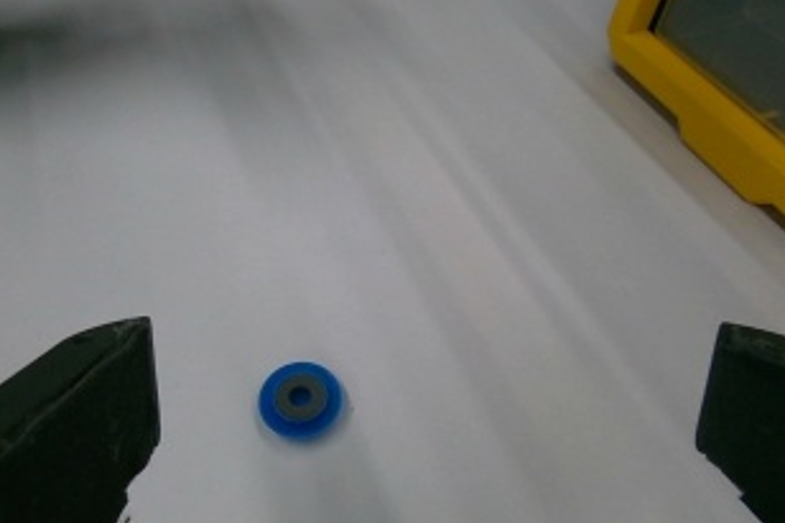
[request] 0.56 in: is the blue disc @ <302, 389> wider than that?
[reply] Yes
